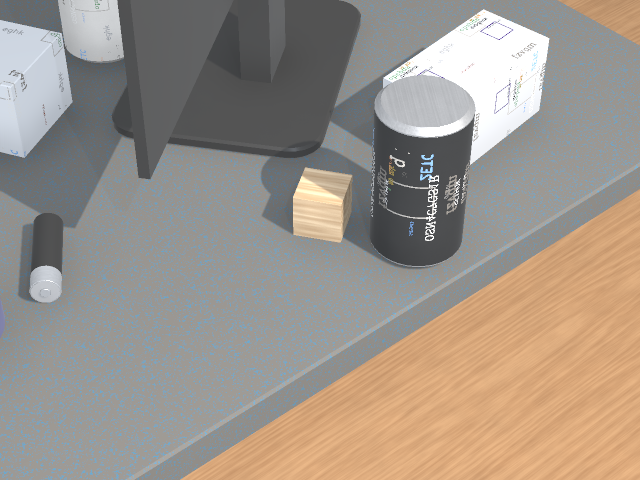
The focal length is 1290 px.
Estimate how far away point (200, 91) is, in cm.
103.8
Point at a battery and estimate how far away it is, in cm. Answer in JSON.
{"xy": [46, 258], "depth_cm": 87.5}
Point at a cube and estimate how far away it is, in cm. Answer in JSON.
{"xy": [322, 204], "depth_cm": 89.9}
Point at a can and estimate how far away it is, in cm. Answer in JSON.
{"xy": [420, 169], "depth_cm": 83.6}
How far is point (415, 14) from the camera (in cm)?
114.2
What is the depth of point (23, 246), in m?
0.915
